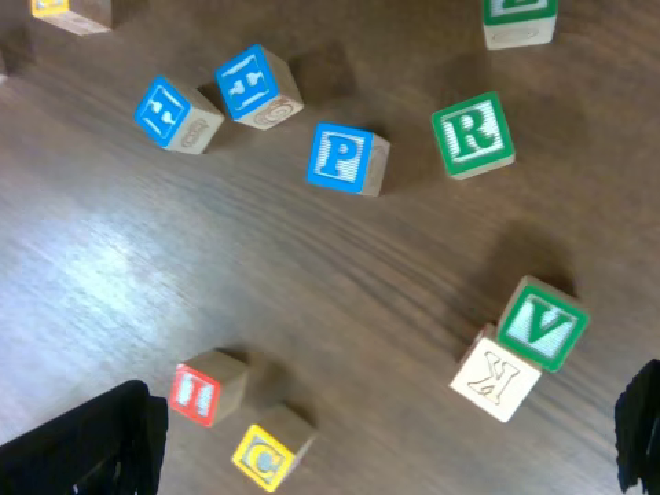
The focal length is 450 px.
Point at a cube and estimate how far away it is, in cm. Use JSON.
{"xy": [256, 80], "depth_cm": 23.0}
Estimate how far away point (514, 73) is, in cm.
22.2
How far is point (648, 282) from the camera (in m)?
0.21
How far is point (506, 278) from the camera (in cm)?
23.0
